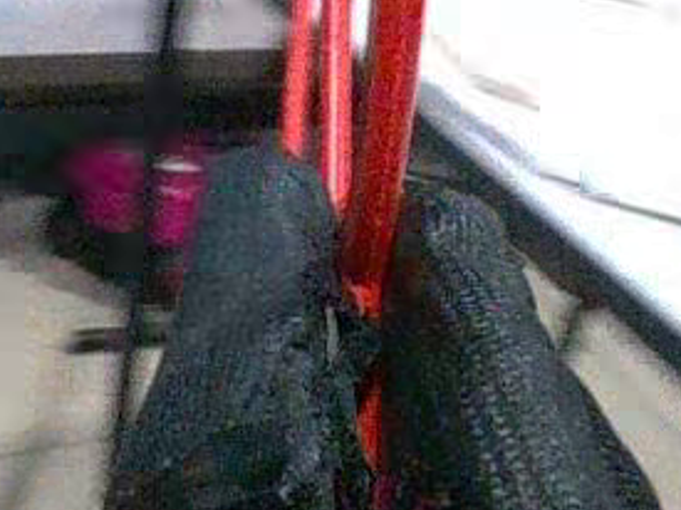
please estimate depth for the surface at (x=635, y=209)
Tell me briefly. Maybe 0.387 metres.
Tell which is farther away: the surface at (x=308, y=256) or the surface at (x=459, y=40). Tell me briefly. The surface at (x=459, y=40) is farther.
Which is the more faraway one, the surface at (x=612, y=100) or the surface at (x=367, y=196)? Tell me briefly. The surface at (x=612, y=100) is further.
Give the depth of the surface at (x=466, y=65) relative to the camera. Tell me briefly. Estimated at 0.436 metres.
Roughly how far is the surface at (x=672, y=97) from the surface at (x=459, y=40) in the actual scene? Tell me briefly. Roughly 0.098 metres.
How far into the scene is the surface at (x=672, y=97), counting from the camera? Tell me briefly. Around 0.457 metres.
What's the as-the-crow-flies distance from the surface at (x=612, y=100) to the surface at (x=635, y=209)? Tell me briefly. I get 0.066 metres.
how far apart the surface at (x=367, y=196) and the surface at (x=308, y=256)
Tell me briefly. Looks like 0.008 metres.
